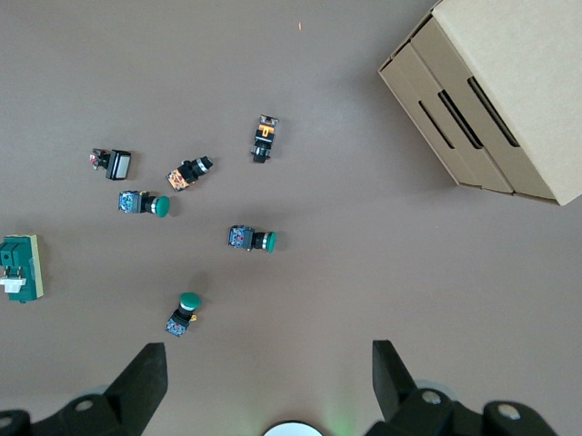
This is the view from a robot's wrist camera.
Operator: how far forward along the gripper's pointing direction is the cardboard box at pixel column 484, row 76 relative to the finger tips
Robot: Roughly 19.9 cm.
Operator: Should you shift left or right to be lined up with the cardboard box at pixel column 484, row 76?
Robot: Right.
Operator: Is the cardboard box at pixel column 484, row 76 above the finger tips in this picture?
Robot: Yes.
